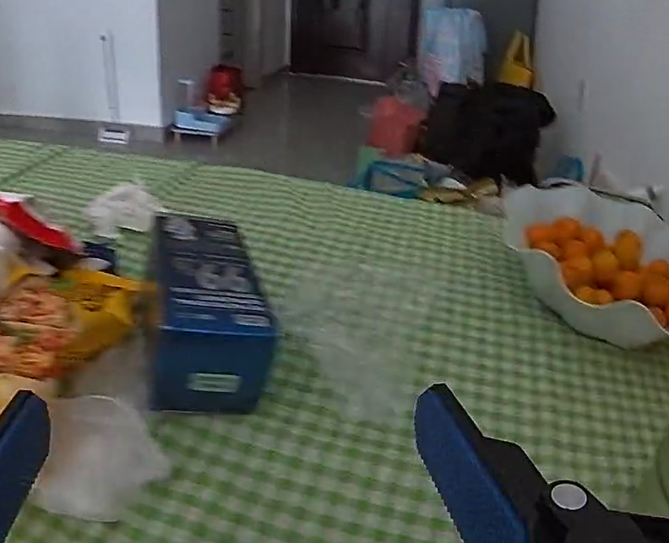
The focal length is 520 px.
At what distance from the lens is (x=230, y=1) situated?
11.186 feet

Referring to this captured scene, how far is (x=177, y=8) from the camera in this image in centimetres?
264.4

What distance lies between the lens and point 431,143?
190.2 centimetres

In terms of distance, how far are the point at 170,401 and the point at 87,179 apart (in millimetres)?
396

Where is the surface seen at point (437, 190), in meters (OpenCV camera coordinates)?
(0.304, -0.230, 1.480)

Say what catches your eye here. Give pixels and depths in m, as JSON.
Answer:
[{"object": "red wrapper", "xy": [8, 211], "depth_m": 0.301}, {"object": "dark blue box", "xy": [209, 311], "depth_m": 0.269}, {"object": "yellow snack bag", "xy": [35, 324], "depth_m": 0.247}]

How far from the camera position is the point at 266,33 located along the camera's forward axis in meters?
4.090

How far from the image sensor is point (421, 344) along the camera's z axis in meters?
0.368

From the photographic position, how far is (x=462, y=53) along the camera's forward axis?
7.661ft

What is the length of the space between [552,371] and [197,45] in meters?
3.186

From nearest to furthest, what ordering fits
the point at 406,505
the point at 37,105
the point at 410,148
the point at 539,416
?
1. the point at 406,505
2. the point at 539,416
3. the point at 410,148
4. the point at 37,105

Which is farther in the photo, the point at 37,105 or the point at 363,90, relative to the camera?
the point at 363,90

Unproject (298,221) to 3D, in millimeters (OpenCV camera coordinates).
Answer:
(-35, -48, 506)

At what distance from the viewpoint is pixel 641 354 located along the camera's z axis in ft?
1.244

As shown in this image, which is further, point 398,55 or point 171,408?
point 398,55

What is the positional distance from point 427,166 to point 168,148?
1558 mm

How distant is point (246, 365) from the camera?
271 mm

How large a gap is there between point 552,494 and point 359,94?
4.314 meters
